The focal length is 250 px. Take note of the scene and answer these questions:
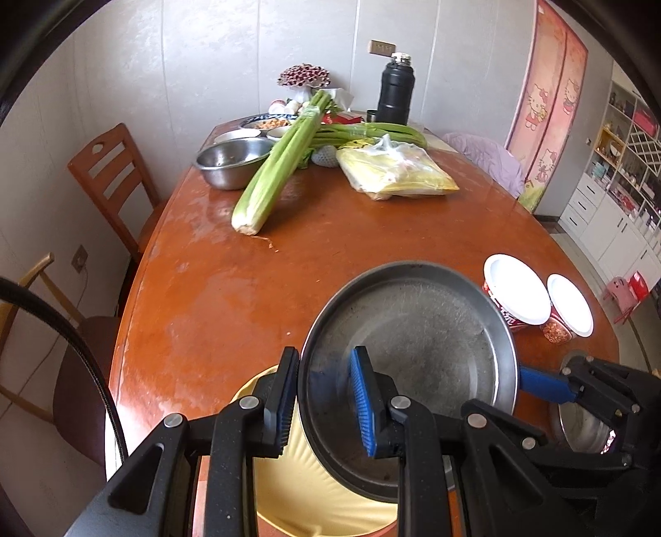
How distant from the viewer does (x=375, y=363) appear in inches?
5.39

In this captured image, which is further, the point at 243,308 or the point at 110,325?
the point at 110,325

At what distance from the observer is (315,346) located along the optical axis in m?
0.127

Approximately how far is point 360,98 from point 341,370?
118.7cm

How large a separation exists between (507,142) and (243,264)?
1.842m

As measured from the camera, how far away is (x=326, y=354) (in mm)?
132

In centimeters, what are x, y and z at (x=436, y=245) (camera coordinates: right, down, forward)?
(16.3, -6.4, 35.5)

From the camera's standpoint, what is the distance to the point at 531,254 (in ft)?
1.219

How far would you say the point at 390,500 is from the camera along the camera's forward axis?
0.090 meters

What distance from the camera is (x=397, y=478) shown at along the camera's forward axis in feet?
0.351

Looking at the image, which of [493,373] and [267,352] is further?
[267,352]

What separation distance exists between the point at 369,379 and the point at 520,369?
10.9 centimetres

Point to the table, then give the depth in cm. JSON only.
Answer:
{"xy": [248, 289], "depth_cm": 28.5}

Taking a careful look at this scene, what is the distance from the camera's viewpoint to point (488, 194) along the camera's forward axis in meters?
0.508

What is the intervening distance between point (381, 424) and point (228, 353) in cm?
20.1

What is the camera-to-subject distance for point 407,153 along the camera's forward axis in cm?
44.3

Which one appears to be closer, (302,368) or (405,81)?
(302,368)

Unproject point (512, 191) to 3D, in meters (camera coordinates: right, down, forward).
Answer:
(1.016, -0.537, 1.044)
